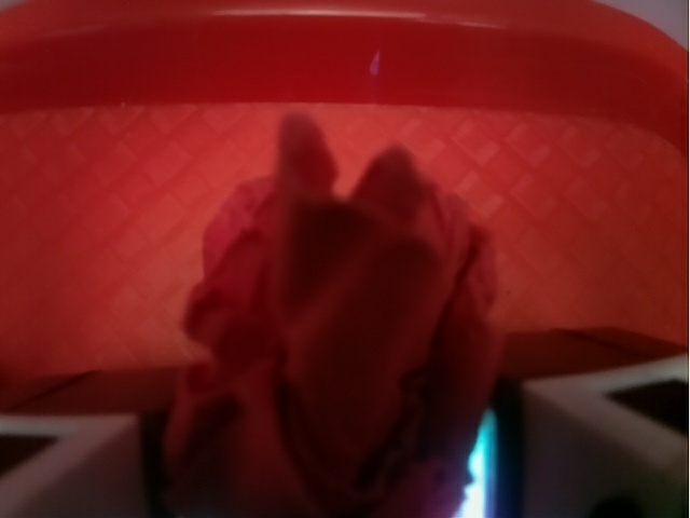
[request] Distance from camera to pixel column 636, row 165: does it exceed 0.1 metres?
Options: No | Yes
[reply] No
